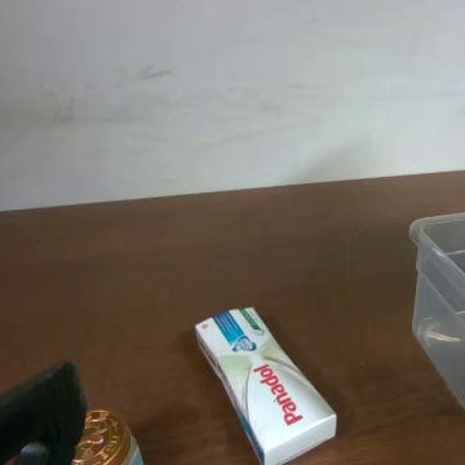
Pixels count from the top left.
The camera is separated from the white box at (283, 411) by 10.3 inches.
The gold-capped jar at (109, 447) lies roughly 6.6 inches from the fingertips.
The sideways correction needed to align the end effector with the white box at (283, 411) is 0.1 inches left.
Per the wrist feed, pointing the jaws at the white box at (283, 411) needs a move down.
